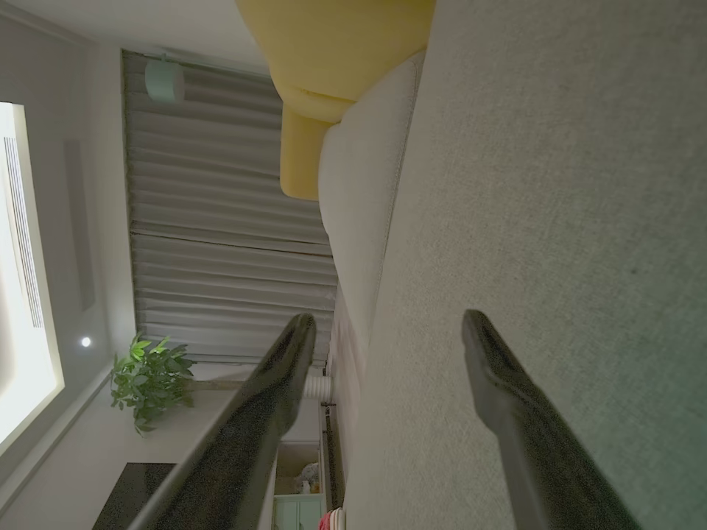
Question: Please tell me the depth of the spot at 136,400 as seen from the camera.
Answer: 3.208 m, roughly.

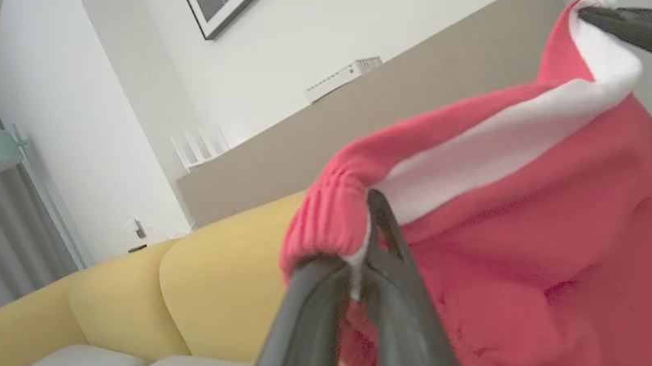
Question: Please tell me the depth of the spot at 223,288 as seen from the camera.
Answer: 1.101 m, roughly.

